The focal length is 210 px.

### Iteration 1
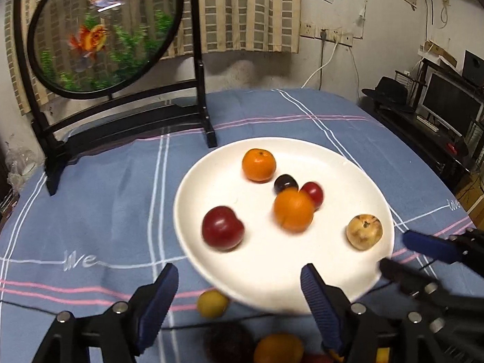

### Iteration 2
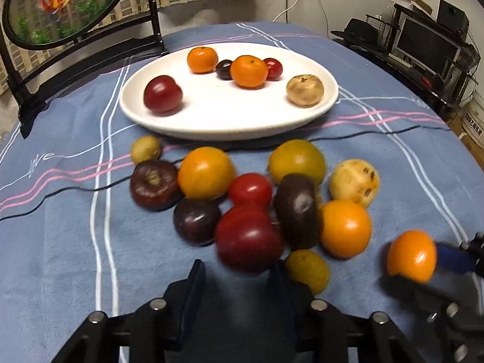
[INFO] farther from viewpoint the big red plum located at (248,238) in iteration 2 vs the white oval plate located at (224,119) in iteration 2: The white oval plate
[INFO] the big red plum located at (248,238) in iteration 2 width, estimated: 0.033 metres
